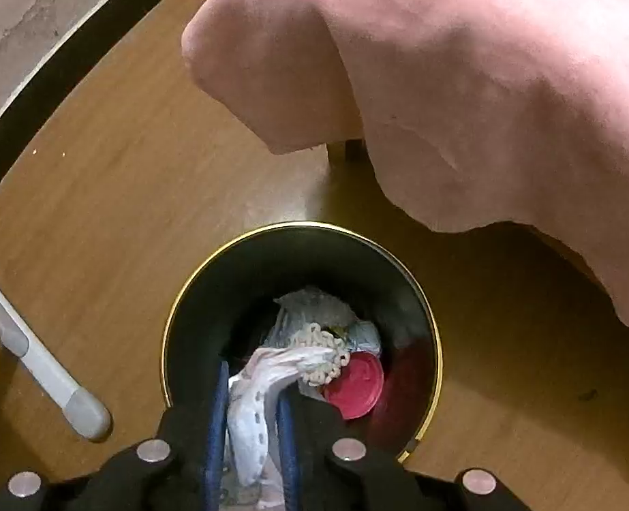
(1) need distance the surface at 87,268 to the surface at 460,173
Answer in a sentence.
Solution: The distance of the surface at 87,268 from the surface at 460,173 is about 63 centimeters.
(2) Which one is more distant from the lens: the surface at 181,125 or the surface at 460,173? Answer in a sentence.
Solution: Between the surface at 460,173 and the surface at 181,125, the one that lies farther from the camera is the surface at 181,125.
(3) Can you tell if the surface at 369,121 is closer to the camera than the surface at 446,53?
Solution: No.
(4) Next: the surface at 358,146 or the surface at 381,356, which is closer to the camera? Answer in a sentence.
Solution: Between the surface at 358,146 and the surface at 381,356, the lens is nearest to the surface at 381,356.
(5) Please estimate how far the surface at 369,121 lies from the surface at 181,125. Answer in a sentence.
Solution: The distance separating the surface at 369,121 and the surface at 181,125 is roughly 54 centimeters.
